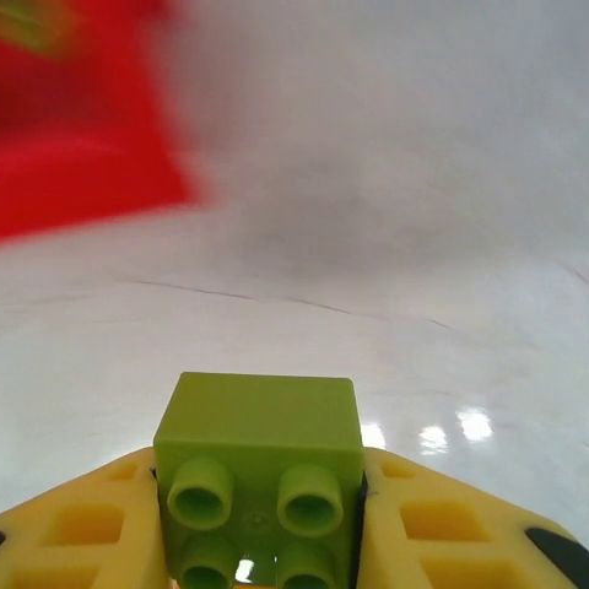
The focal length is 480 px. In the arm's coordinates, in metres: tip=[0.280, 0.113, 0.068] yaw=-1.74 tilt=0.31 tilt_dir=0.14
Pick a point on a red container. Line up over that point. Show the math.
Red container: at (3, 172)
Where the gripper would land: (260, 478)
Error right in the picture ≈ -0.057 m
Error up in the picture ≈ 0.059 m
Picture right, in the arm's axes = (cos(yaw), sin(yaw)) = (cos(-1.74), sin(-1.74)) = (-0.168, -0.986)
Picture up, in the arm's axes = (-sin(yaw), cos(yaw)) = (0.986, -0.168)
Move = error right · picture right + error up · picture up = -0.057 · (-0.168, -0.986) + 0.059 · (0.986, -0.168) = (0.068, 0.046) m
Target = tip + move = (0.280, 0.113) + (0.068, 0.046) = (0.348, 0.159) m
Distance to move = √(0.068² + 0.046²) = 0.082 m
Already lined up (within 0.02 m)? 0.082 ≥ 0.02, so no
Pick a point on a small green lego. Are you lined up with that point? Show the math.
Small green lego: at (259, 460)
Where the gripper would land: (260, 478)
Error right in the picture ≈ 0.002 m
Error up in the picture ≈ 0.014 m
Picture right, in the arm's axes = (cos(yaw), sin(yaw)) = (cos(-1.74), sin(-1.74)) = (-0.168, -0.986)
Picture up, in the arm's axes = (-sin(yaw), cos(yaw)) = (0.986, -0.168)
Move = error right · picture right + error up · picture up = 0.002 · (-0.168, -0.986) + 0.014 · (0.986, -0.168) = (0.013, -0.004) m
Target = tip + move = (0.280, 0.113) + (0.013, -0.004) = (0.293, 0.109) m
Distance to move = √(0.013² + (-0.004)²) = 0.014 m
Lined up (within 0.02 m)? 0.014 < 0.02, so yes
